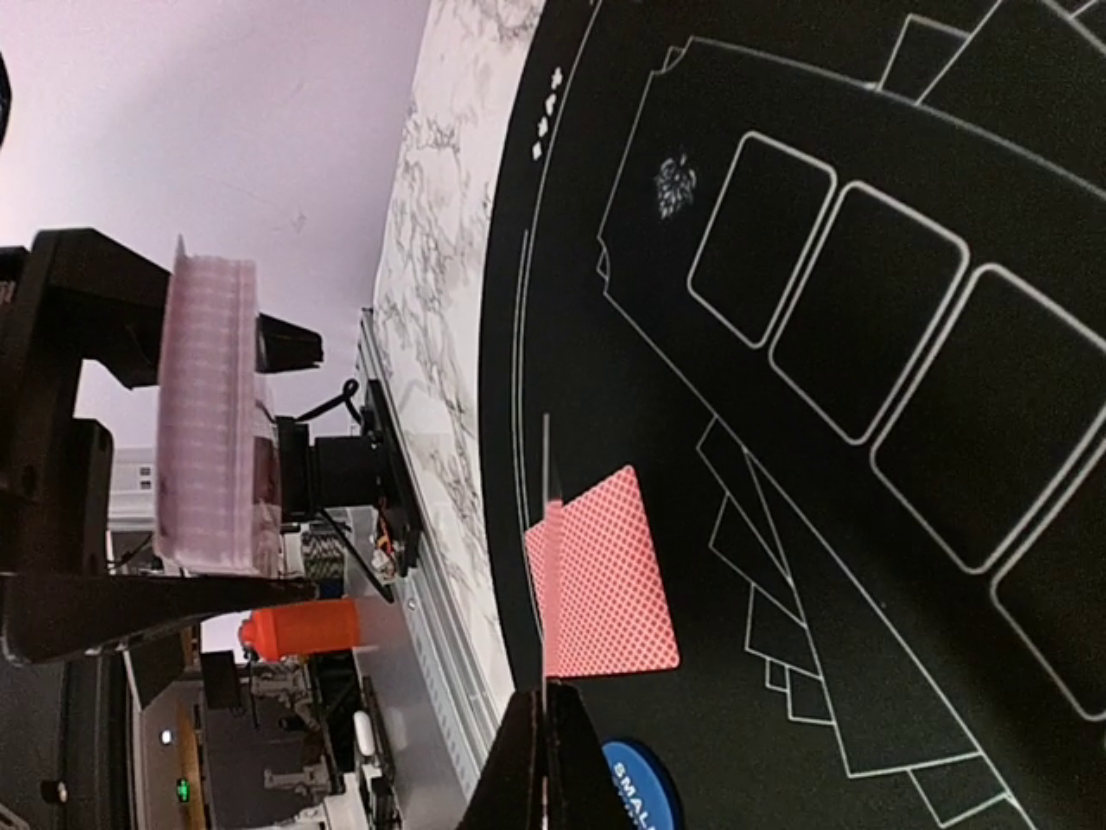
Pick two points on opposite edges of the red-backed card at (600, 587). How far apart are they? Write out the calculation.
True span: about 6.3 cm
Endpoints: (585, 493), (614, 672)
Apparent span = sqrt((614 - 585)^2 + (672 - 493)^2) = 181 px
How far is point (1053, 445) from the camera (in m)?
0.070
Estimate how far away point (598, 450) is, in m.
0.198
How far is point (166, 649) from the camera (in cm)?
88.6
